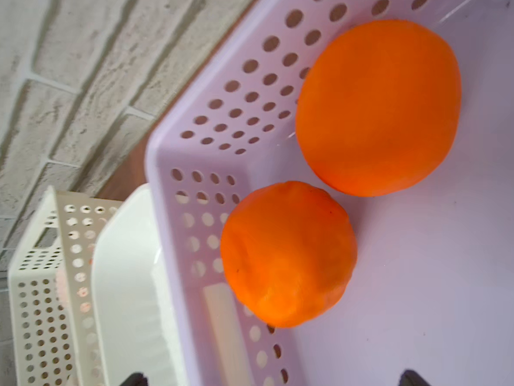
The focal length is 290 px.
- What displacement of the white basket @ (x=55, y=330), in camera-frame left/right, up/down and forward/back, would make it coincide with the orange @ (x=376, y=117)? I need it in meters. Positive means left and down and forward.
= -0.385, -0.197, -0.335
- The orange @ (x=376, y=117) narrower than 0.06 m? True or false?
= False
